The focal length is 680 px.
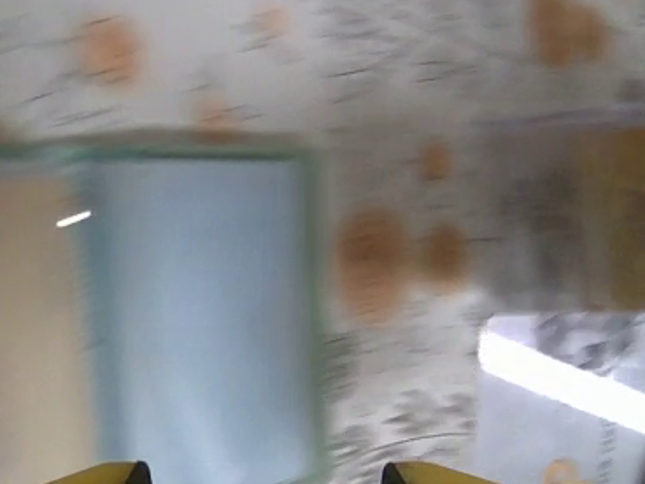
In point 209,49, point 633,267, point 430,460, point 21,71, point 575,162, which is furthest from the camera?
point 575,162

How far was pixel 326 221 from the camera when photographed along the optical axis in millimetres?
227

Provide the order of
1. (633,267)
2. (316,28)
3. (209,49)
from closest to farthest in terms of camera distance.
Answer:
(209,49) → (316,28) → (633,267)

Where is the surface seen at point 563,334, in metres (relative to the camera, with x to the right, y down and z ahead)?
(0.053, 0.020, 0.156)

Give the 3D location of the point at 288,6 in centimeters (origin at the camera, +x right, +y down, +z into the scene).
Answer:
(-1.1, -7.5, 21.6)

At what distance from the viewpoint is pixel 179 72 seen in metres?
0.19

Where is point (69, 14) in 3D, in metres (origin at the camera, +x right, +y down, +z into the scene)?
(-0.063, -0.056, 0.164)

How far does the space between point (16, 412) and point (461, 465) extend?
0.626 feet

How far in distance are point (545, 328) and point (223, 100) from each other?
4.21 inches

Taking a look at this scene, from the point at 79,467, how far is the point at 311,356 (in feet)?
0.29

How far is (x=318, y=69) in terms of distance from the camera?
0.738 ft

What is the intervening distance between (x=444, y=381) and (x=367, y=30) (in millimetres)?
135

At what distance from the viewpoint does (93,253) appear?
166 millimetres

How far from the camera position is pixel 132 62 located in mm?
176

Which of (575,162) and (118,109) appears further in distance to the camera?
(575,162)

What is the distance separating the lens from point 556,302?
334mm

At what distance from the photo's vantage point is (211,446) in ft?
0.63

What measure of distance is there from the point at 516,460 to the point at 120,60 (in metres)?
0.14

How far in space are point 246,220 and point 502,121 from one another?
0.15 m

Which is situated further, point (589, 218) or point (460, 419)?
point (589, 218)

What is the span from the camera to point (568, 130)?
34.7cm

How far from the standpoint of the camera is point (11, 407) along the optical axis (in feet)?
0.45
